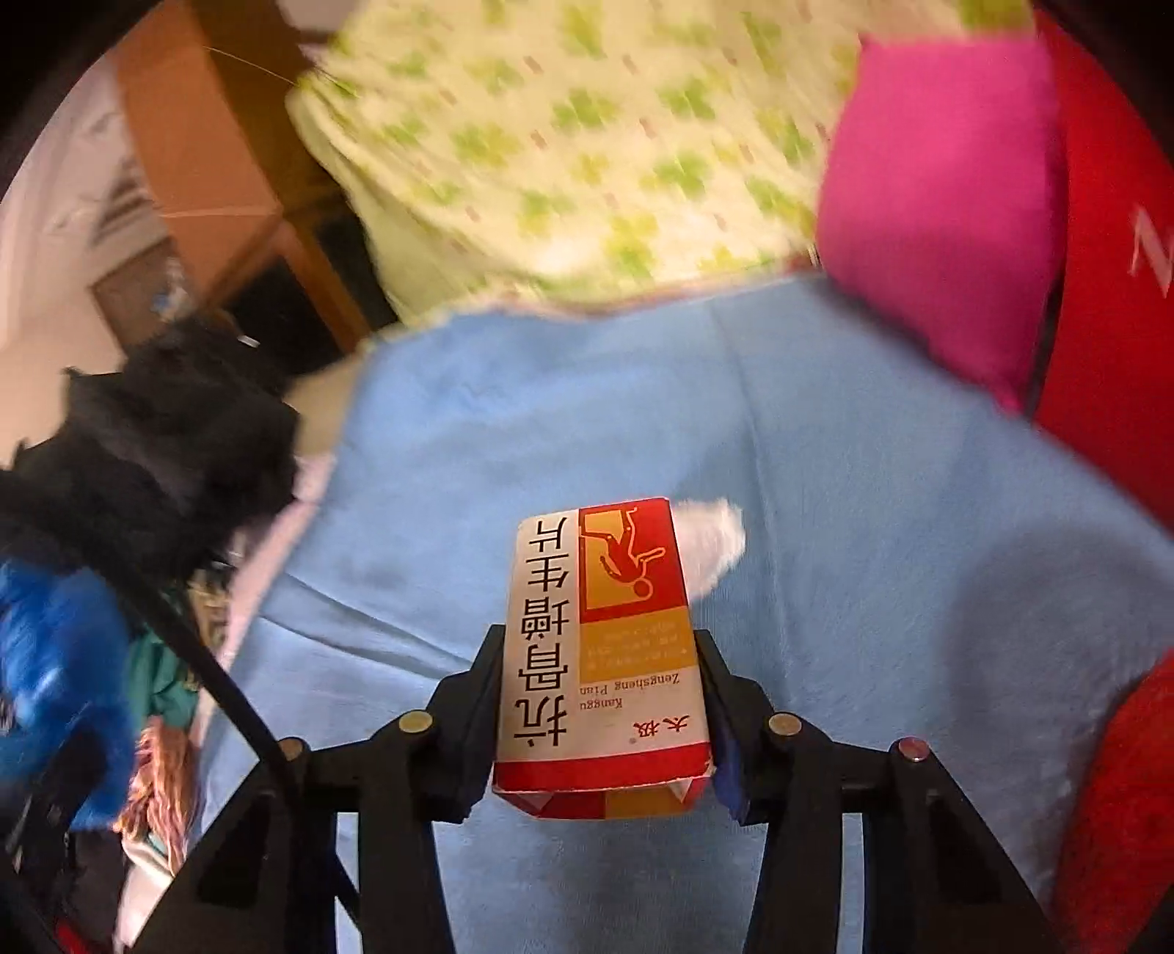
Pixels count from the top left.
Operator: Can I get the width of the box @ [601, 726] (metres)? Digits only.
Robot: 0.043
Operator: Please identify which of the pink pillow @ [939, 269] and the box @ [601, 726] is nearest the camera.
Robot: box
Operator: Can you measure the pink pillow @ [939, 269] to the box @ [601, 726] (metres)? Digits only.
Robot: 0.376
